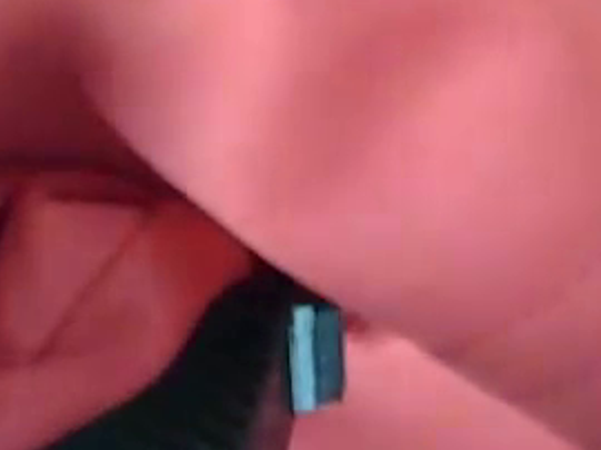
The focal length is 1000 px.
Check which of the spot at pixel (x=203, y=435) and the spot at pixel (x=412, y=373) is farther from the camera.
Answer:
The spot at pixel (x=412, y=373).
